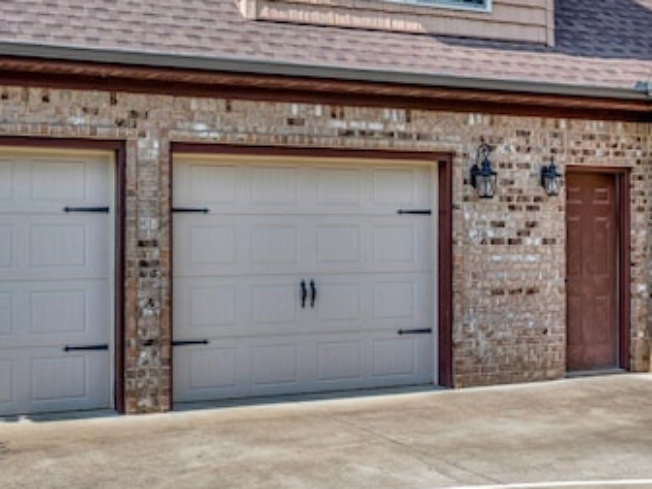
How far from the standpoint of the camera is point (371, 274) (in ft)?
32.6

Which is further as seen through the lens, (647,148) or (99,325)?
(647,148)

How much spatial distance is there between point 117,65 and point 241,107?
1.35 m

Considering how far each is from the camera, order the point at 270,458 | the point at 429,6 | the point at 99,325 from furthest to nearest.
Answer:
the point at 429,6 > the point at 99,325 > the point at 270,458

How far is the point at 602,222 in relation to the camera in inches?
443

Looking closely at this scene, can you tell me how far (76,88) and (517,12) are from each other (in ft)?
17.0

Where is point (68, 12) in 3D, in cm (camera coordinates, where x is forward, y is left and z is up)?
(848, 233, 210)

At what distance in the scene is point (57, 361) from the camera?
852cm

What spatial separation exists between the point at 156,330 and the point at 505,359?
12.7 feet

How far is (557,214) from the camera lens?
10653mm

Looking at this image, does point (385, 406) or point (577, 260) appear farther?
point (577, 260)

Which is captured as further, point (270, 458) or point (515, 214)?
point (515, 214)

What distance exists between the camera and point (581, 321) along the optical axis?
11.1 meters

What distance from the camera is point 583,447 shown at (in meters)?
7.63

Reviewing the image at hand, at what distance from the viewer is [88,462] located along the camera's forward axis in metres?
6.86

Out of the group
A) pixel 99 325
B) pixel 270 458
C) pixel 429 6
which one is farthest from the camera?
pixel 429 6

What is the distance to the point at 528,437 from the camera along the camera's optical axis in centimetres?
793

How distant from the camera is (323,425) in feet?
27.0

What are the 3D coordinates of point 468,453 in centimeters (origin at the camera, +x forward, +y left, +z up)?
(734, -107, -157)

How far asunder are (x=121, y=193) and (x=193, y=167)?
2.61 feet

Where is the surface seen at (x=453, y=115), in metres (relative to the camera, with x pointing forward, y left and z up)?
(10.08, -1.32, 1.35)

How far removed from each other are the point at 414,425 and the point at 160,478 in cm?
260

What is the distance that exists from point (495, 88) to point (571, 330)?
119 inches
